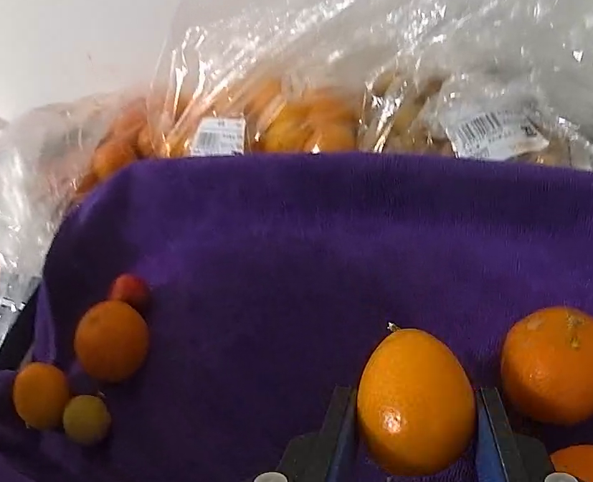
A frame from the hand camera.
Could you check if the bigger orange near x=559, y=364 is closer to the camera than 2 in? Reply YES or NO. NO.
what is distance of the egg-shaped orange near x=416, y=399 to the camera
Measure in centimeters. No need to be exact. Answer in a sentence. Seen from the camera, the egg-shaped orange near x=416, y=399 lies at a depth of 10 cm.
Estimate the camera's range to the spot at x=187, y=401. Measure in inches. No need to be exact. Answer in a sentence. The distance from the camera to the spot at x=187, y=401 is 7 in.
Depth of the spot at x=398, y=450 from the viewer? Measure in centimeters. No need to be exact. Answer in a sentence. The distance from the camera to the spot at x=398, y=450 is 9 cm.
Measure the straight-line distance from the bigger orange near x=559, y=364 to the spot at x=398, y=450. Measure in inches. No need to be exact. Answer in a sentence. distance from the bigger orange near x=559, y=364 to the spot at x=398, y=450 is roughly 2 in
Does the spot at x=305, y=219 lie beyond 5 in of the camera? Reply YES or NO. YES.
